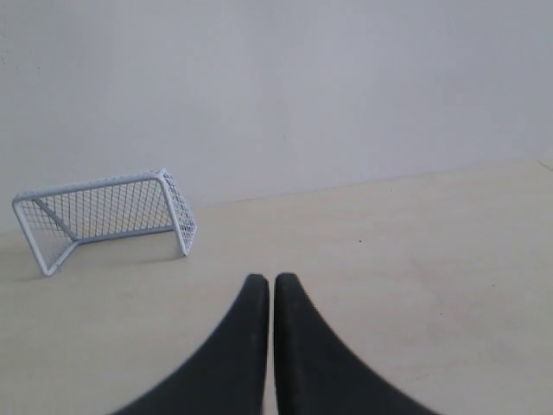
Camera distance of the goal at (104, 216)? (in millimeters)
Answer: approx. 685 mm
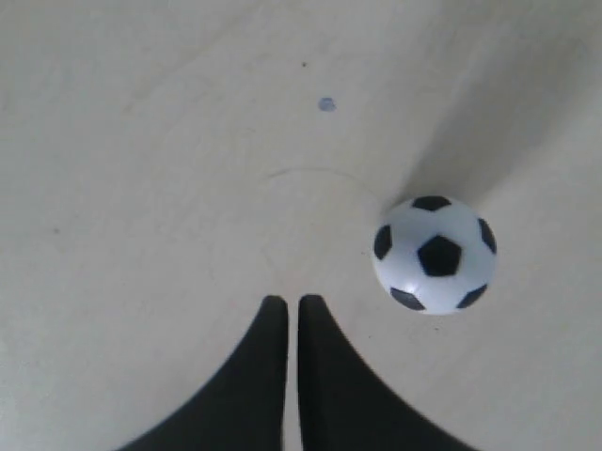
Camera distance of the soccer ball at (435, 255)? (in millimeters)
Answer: approx. 124 mm
